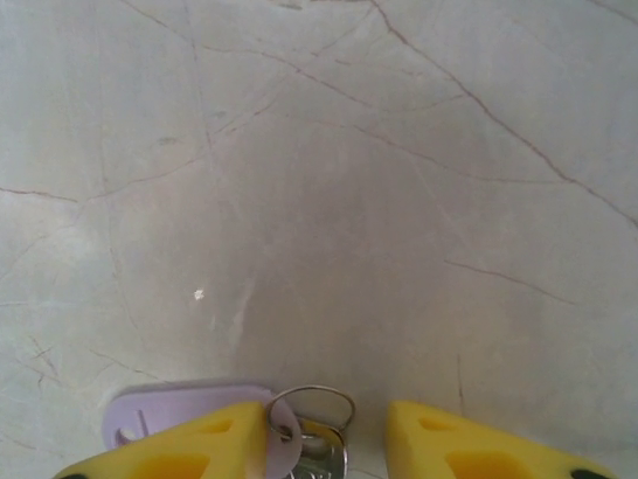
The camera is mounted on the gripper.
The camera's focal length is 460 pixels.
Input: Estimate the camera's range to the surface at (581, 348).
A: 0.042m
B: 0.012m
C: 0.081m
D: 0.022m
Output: C: 0.081m
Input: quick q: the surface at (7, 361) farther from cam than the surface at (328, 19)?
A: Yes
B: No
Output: A: Yes
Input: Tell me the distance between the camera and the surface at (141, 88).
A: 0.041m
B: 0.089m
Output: B: 0.089m
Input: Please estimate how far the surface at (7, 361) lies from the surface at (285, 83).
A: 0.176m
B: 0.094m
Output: B: 0.094m
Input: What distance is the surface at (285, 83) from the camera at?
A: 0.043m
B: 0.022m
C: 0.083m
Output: C: 0.083m
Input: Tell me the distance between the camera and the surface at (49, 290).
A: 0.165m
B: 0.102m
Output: B: 0.102m
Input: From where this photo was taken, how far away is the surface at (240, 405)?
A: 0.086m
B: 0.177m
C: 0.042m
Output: A: 0.086m
